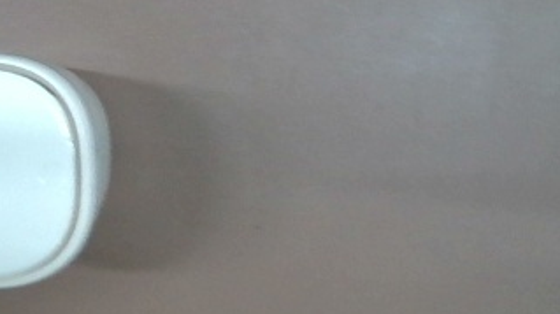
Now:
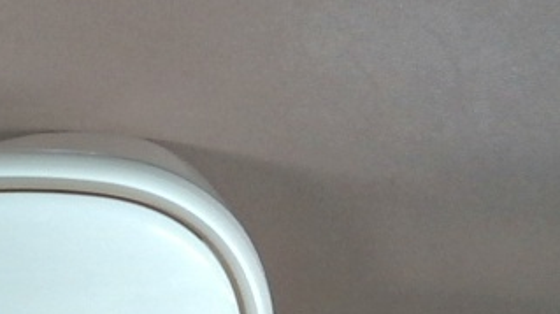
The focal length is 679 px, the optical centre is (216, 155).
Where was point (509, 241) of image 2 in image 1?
[304, 129]
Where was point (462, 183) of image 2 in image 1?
[269, 91]
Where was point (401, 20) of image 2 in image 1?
out of view
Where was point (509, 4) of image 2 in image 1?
out of view
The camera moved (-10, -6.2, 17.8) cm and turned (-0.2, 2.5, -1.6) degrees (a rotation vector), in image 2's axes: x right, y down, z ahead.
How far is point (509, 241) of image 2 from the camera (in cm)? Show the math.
Same point in image 1: (304, 129)
Lens distortion: small
With the camera's turn undone = (304, 129) rotated by (0.2, -2.5, 1.6) degrees = (275, 129)
Parallax in x = 275 - 509 = -234 px
Pixels from centre = 275 - 216 = 59 px
Depth = (focal length · move right - pixels from centre · move ahead) / parallax = (679 · (-10) - 59 · 17.8) / (-234) = (-6790 - 1050.2) / (-234) = -7840.2 / (-234) = 33.5 cm
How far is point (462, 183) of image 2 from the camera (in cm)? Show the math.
Same point in image 1: (269, 91)
Lens distortion: small
With the camera's turn undone = (269, 91) rotated by (0.2, -2.5, 1.6) degrees = (241, 90)
Parallax in x = 241 - 462 = -221 px
Pixels from centre = 241 - 216 = 25 px
Depth = (focal length · move right - pixels from centre · move ahead) / parallax = (679 · (-10) - 25 · 17.8) / (-221) = (-6790 - 445) / (-221) = -7235 / (-221) = 32.7 cm
